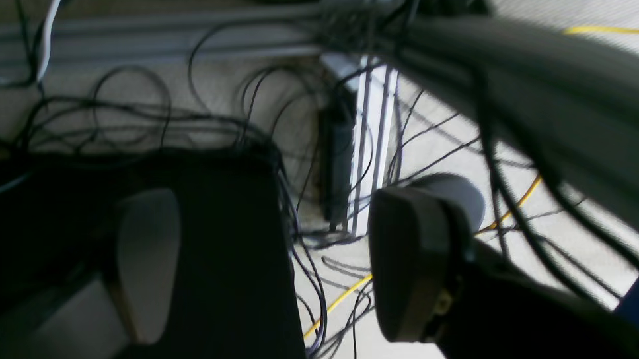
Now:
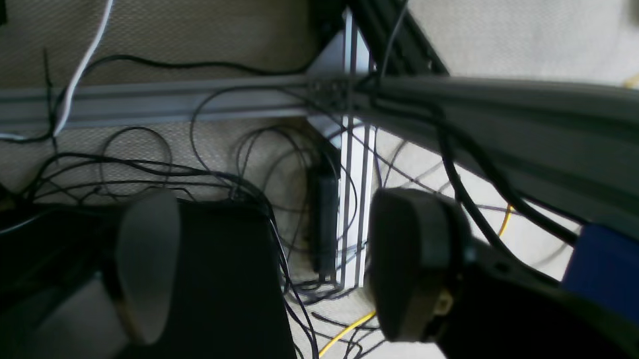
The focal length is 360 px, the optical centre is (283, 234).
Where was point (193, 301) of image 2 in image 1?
[197, 274]
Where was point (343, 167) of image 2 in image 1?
[359, 112]
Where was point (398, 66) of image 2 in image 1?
[431, 0]
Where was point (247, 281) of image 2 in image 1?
[253, 250]
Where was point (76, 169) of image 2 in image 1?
[69, 115]
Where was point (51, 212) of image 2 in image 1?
[48, 163]
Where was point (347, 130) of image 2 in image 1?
[365, 71]
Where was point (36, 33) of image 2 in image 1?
out of view
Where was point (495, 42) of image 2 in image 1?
out of view
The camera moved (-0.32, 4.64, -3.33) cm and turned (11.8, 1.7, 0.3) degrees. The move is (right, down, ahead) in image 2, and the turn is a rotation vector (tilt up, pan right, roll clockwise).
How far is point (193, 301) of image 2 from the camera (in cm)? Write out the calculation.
Same point in image 1: (197, 274)
Lens distortion: small
With the camera's turn undone = (197, 274) rotated by (-11.8, -1.7, -0.3) degrees = (182, 353)
Shift in y = 353 - 301 = 52 px
Pixels from centre = 353 - 234 = 119 px
Depth = (focal length * move down - pixels from centre * move ahead) / shift = (360 * 4.64 - 119 * (-3.33)) / 52 = (1670.4 - (-396.27)) / 52 = 2066.67 / 52 = 39.7 cm
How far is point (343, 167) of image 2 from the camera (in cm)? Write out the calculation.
Same point in image 1: (359, 112)
Lens distortion: small
With the camera's turn undone = (359, 112) rotated by (-11.8, -1.7, -0.3) degrees = (344, 190)
Shift in y = 190 - 167 = 23 px
Pixels from centre = 190 - 234 = -44 px
Depth = (focal length * move down - pixels from centre * move ahead) / shift = (360 * 4.64 - (-44) * (-3.33)) / 23 = (1670.4 - 146.52) / 23 = 1523.88 / 23 = 66.3 cm
